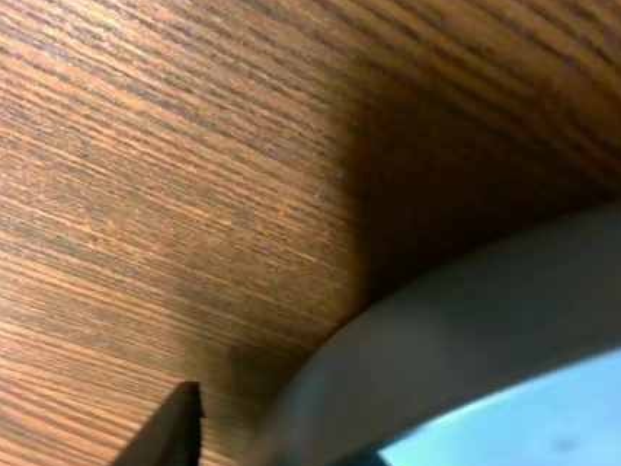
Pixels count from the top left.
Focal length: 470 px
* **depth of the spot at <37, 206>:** 9.2 cm
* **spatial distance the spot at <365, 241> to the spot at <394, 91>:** 3.1 cm
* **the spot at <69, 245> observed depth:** 9.8 cm
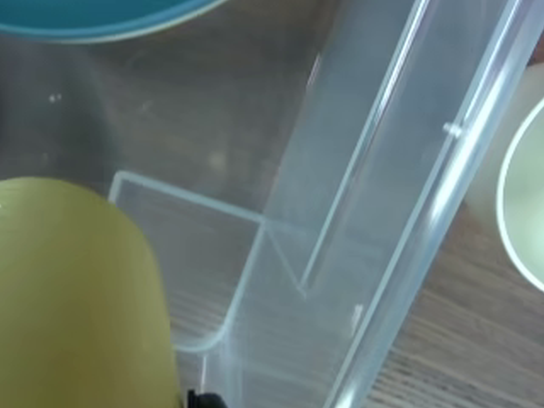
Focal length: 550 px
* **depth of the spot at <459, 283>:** 26.5 cm
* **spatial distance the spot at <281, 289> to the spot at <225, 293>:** 2.6 cm
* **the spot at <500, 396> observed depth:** 28.1 cm
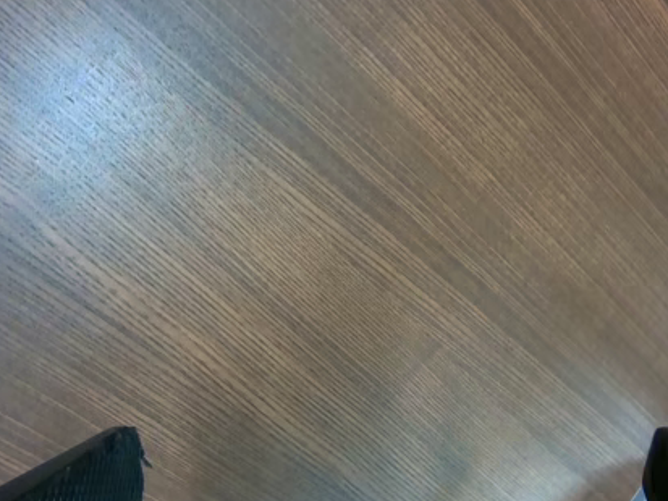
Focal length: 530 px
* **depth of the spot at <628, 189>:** 34.1 cm
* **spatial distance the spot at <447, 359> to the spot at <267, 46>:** 20.4 cm
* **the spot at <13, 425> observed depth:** 26.3 cm
